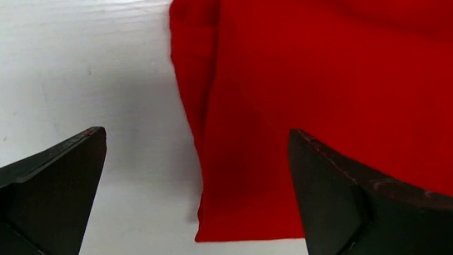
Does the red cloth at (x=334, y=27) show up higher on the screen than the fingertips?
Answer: yes
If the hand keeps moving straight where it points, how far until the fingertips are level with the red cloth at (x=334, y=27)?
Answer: 8.3 cm
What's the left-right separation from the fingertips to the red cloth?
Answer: right by 8.4 cm
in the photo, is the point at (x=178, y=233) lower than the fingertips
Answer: yes
